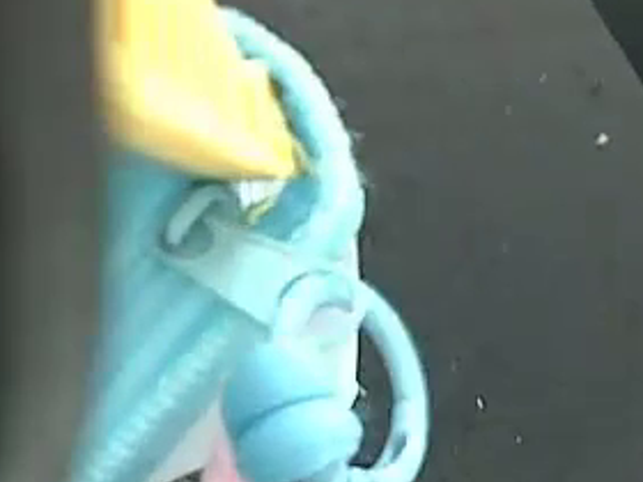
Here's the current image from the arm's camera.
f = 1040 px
Depth to the spot at [442, 129], please.
45.0 centimeters
Tell which is farther away: the spot at [471, 56] or the spot at [451, 386].
the spot at [471, 56]
Distance of the spot at [485, 51] from the lens?
48.9 centimeters
From the camera, how far is the spot at [253, 340]?
10.9 centimeters
Find the distance between the spot at [345, 315] and the camera.
11.1 centimeters
Tell me the distance from the viewpoint to the spot at [566, 58].
51.4 centimeters
